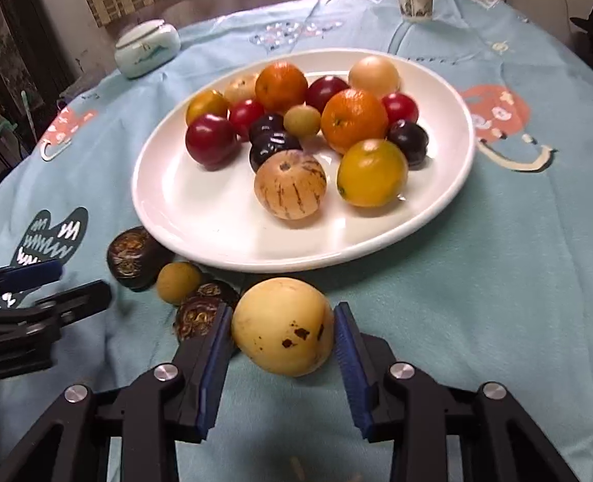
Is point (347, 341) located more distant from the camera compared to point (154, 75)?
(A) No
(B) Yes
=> A
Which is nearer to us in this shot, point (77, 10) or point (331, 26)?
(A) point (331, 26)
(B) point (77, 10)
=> A
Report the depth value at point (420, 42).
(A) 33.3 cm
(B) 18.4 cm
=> A
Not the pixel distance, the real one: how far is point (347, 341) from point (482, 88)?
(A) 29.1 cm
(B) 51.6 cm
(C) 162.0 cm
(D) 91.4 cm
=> A
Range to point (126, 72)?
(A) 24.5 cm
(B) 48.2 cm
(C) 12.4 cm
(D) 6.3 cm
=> B
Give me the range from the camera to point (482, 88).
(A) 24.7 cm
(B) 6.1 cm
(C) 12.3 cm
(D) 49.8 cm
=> A
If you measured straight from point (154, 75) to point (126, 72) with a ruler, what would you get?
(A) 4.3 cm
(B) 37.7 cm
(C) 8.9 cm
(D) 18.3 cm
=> C
